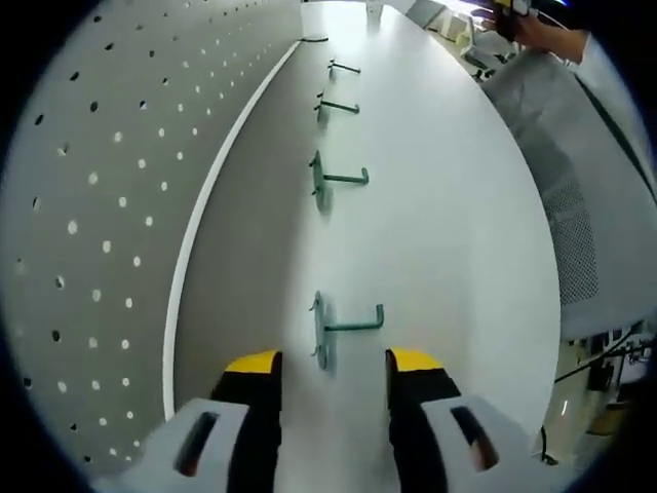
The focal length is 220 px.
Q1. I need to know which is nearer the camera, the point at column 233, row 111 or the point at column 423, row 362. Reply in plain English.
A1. Comparing the point at column 233, row 111 and the point at column 423, row 362, the smaller distance from the camera belongs to the point at column 423, row 362.

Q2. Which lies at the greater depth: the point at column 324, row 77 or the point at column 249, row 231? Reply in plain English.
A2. Looking at the point at column 324, row 77 and the point at column 249, row 231, the one further back is the point at column 324, row 77.

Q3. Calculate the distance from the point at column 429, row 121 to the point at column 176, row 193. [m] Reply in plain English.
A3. In the real scene, the point at column 429, row 121 and the point at column 176, row 193 are separated by 0.250 m, point to point.

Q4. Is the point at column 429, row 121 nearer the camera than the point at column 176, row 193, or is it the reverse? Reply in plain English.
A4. Measured from the camera, the closer of the point at column 429, row 121 and the point at column 176, row 193 is the point at column 176, row 193.

